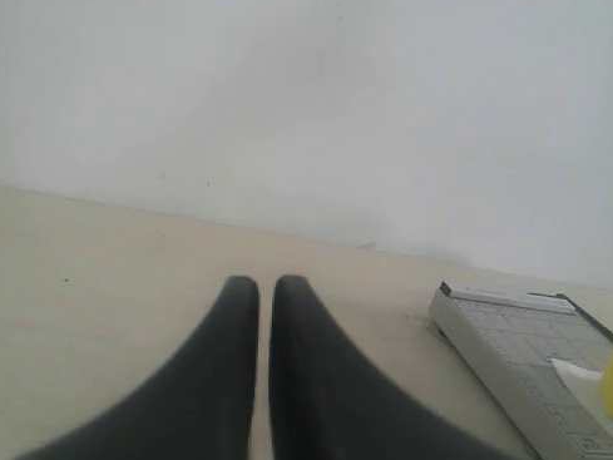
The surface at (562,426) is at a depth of 499 mm.
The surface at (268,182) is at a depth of 707 mm.
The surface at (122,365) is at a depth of 453 mm.
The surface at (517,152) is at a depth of 776 mm.
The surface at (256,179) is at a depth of 701 mm.
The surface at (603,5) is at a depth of 708 mm.
